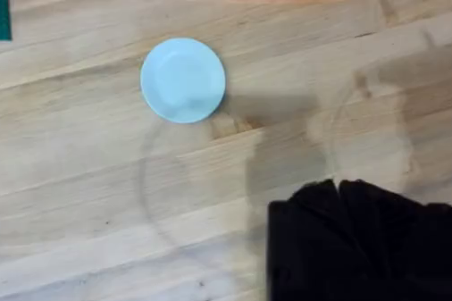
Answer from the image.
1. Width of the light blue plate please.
~116 mm
